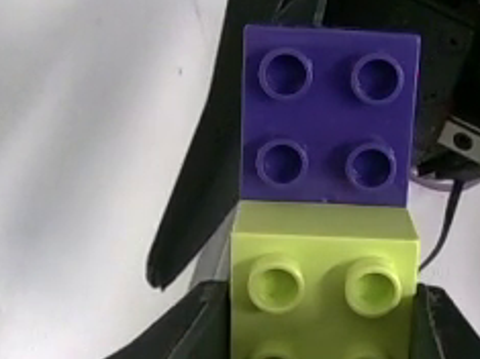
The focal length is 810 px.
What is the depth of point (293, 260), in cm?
13.4
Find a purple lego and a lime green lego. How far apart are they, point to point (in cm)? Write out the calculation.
Purple lego: at (327, 94), depth: about 14.5 cm
Lime green lego: at (323, 274), depth: about 13.5 cm
Difference across the image: about 3.2 cm
Depth difference = 14.5 - 13.5 = 1.0 cm
Total distance = sqrt(difference across the image^2 + depth difference^2) = sqrt(3.2^2 + 1.0^2) = 3.4 cm
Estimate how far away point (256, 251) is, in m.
0.134
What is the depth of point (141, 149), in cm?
43.5
